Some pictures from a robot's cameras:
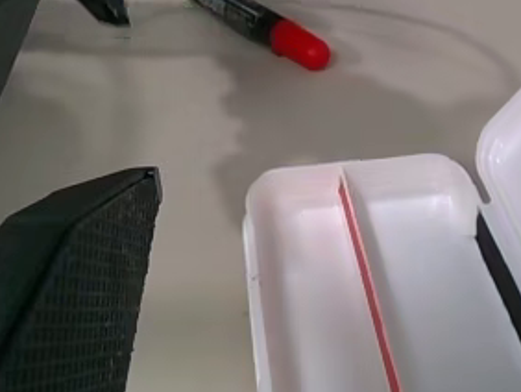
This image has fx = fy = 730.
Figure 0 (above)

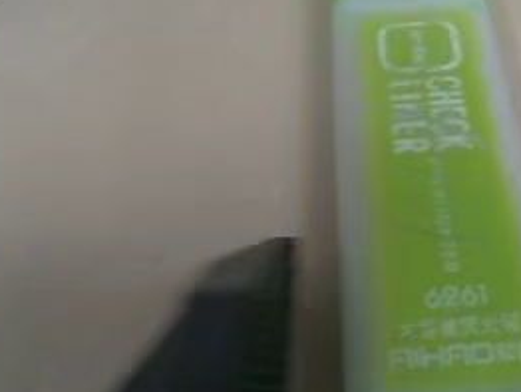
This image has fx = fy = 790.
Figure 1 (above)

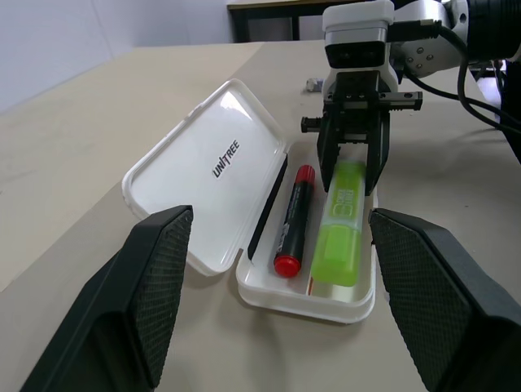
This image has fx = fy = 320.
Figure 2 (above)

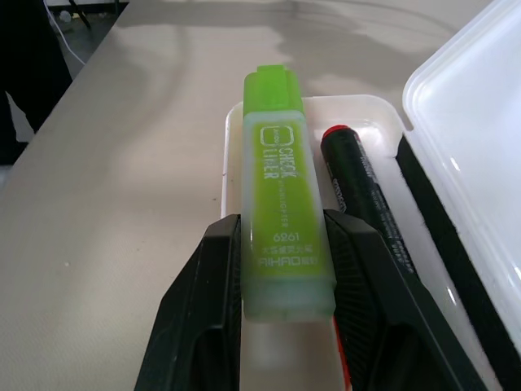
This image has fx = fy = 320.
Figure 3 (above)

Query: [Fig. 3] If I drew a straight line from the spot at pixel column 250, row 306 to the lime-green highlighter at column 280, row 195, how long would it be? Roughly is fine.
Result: 3 cm
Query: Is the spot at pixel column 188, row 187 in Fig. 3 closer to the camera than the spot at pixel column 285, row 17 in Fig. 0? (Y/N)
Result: Y
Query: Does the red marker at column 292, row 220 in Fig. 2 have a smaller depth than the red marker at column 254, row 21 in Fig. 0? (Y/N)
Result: Y
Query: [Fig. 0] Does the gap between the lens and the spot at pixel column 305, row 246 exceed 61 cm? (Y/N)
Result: N
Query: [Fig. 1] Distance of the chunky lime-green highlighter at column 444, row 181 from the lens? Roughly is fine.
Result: 10 cm
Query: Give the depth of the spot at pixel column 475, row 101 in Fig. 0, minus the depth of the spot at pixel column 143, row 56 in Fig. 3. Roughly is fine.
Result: 12 cm
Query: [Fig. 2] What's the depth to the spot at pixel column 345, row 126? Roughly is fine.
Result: 27 cm
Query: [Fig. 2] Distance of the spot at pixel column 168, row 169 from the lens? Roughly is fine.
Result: 22 cm
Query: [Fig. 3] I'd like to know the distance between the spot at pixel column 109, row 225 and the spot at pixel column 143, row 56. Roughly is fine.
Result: 15 cm
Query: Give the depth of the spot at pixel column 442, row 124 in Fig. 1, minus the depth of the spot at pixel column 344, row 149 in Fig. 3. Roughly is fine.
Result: -4 cm
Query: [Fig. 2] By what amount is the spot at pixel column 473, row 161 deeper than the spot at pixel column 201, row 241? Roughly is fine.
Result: 9 cm
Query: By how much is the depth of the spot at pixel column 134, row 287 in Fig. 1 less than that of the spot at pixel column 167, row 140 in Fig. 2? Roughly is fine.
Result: 11 cm
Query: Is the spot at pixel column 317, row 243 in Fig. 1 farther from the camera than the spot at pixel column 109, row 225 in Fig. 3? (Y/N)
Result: N
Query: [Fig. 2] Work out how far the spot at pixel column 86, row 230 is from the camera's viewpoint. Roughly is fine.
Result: 29 cm
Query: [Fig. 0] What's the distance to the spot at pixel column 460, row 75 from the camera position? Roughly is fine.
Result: 37 cm
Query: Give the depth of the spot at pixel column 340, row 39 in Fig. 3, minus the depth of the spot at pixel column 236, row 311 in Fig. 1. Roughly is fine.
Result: 17 cm
